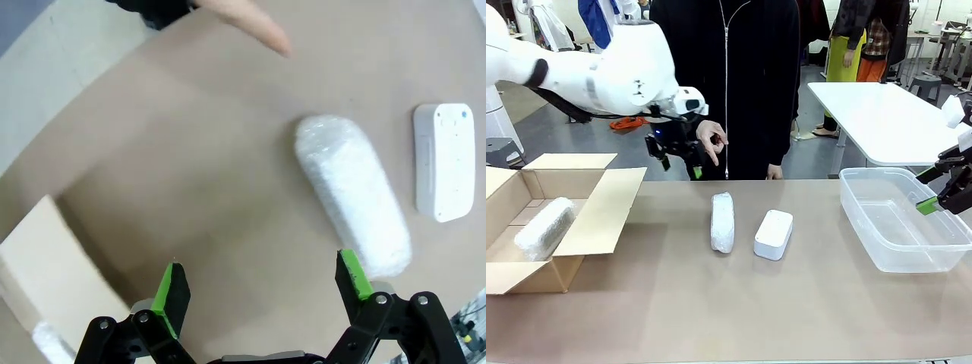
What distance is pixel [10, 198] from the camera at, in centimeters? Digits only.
30.5
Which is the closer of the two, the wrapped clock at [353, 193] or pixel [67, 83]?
wrapped clock at [353, 193]
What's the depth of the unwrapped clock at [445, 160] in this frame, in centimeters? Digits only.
24.2
